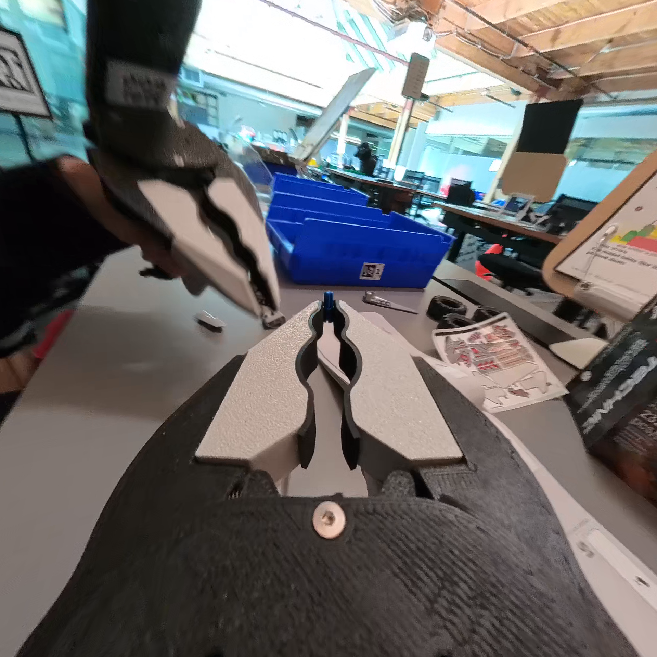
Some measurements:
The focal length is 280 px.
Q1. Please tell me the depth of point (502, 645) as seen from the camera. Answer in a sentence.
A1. Measured from the camera, point (502, 645) is 0.037 metres away.

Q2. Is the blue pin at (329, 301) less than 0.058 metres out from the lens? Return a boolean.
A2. False

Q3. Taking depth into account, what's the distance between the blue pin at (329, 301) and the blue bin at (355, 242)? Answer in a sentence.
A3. From the blue pin at (329, 301) to the blue bin at (355, 242) it is 0.306 metres.

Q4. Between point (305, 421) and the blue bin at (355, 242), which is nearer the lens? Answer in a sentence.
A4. For the blue bin at (355, 242) versus point (305, 421), closer to the camera is point (305, 421).

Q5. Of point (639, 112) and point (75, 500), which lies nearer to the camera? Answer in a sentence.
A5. Comparing how far point (639, 112) and point (75, 500) are from the camera, the nearer is point (75, 500).

